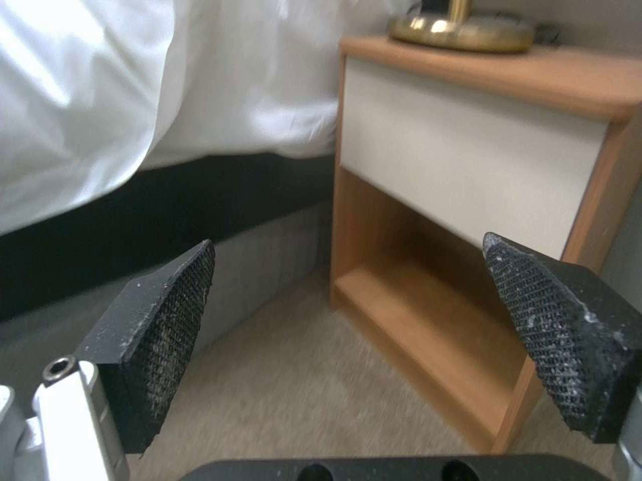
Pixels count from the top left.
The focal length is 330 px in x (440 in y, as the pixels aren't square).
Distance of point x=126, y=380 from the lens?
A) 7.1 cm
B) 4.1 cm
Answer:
A
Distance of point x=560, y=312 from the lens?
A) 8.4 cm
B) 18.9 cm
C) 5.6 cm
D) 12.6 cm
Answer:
A
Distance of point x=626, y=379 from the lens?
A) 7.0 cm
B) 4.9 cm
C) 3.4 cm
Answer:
A
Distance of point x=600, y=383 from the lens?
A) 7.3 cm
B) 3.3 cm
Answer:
A
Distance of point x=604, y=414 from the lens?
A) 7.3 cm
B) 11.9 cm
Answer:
A
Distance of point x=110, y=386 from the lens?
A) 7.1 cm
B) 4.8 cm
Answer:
A
